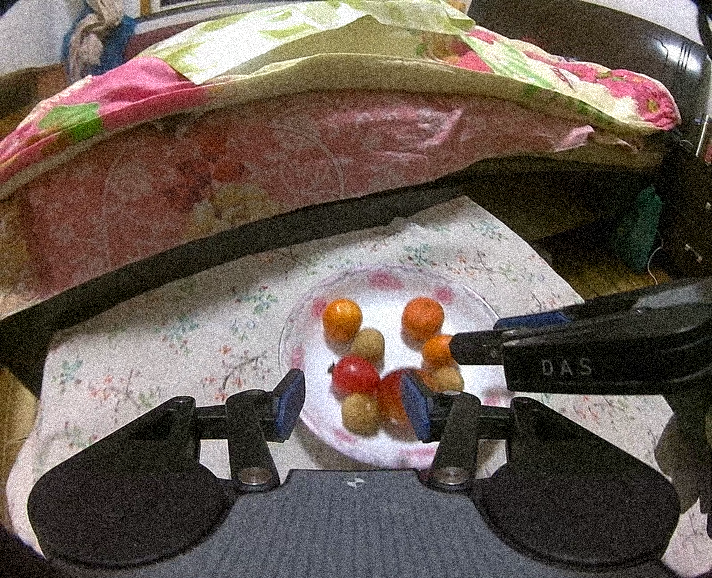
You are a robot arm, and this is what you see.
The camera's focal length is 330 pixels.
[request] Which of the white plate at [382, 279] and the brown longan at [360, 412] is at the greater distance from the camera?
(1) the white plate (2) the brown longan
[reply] (1)
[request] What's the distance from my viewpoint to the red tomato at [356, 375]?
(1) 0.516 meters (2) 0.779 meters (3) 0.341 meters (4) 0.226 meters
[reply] (4)
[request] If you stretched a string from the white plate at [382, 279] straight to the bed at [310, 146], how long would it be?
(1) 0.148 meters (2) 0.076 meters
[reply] (1)
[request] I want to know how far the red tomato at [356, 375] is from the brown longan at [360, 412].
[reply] 0.027 meters
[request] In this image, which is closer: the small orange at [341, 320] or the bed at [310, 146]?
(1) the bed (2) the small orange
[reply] (2)
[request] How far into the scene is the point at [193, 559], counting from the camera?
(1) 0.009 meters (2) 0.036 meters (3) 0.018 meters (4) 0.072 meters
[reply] (2)
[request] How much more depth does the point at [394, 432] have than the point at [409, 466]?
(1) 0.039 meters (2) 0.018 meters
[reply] (1)
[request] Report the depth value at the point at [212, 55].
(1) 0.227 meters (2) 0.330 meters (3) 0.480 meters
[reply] (1)
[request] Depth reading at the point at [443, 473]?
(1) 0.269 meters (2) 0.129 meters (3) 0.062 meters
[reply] (3)
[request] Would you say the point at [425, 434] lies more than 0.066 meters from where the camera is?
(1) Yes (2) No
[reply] (1)
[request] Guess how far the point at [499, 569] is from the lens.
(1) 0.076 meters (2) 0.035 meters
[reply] (2)
